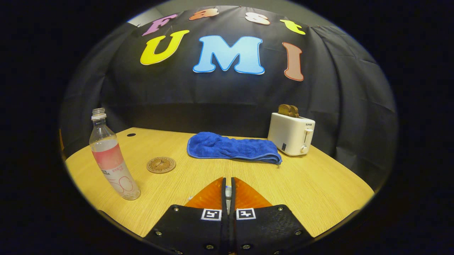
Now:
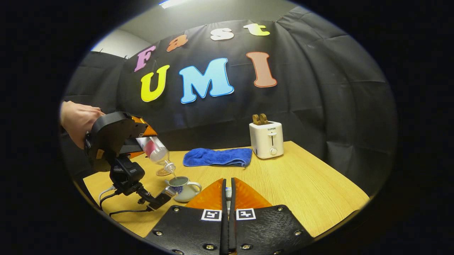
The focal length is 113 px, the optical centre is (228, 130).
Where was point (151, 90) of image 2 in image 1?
[156, 52]
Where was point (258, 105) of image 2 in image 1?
[283, 96]
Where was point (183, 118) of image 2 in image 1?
[190, 89]
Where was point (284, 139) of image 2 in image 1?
hidden
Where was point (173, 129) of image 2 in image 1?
[172, 102]
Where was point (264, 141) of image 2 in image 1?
[298, 137]
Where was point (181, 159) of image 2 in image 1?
[183, 146]
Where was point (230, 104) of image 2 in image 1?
[254, 87]
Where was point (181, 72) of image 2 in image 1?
[202, 39]
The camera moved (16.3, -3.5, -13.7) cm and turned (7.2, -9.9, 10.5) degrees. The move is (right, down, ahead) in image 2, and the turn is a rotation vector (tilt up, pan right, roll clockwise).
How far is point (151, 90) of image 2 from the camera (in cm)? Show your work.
Match in image 1: (156, 52)
Lens distortion: too large to triangulate
Depth by eye ≈ 66.9 cm
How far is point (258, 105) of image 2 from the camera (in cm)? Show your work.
Match in image 1: (283, 96)
Lens distortion: too large to triangulate
Depth by eye ≈ 62.3 cm
